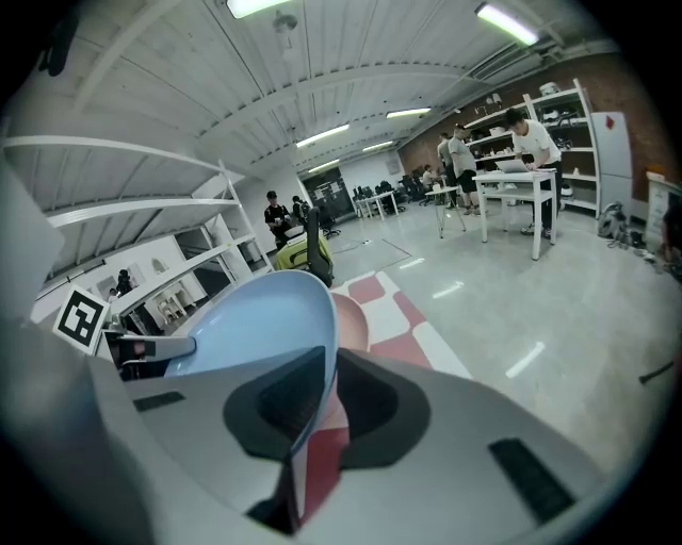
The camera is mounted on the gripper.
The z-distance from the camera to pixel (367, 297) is 28 cm.
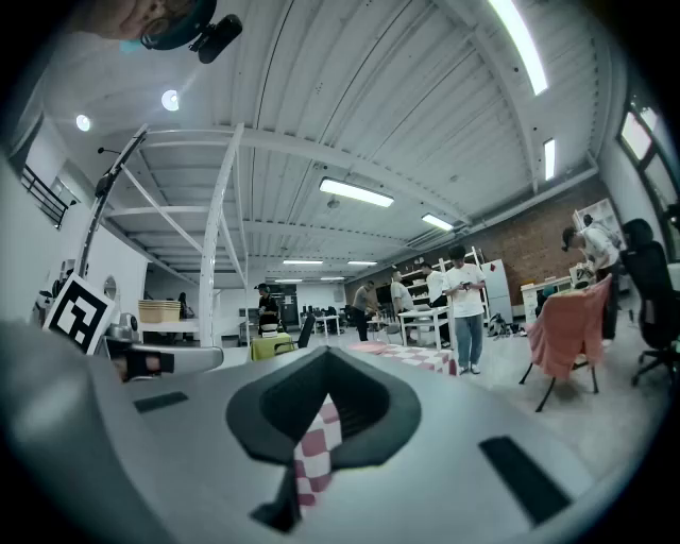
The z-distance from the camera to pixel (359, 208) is 306 cm.
